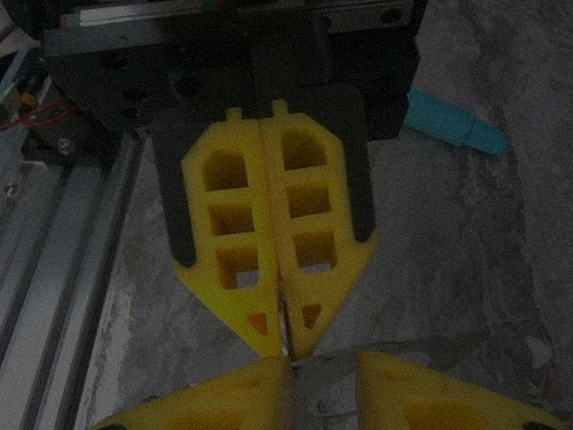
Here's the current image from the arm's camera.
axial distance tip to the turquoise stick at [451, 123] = 31.9 cm.
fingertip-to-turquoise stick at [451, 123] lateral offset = 11.3 cm to the right.
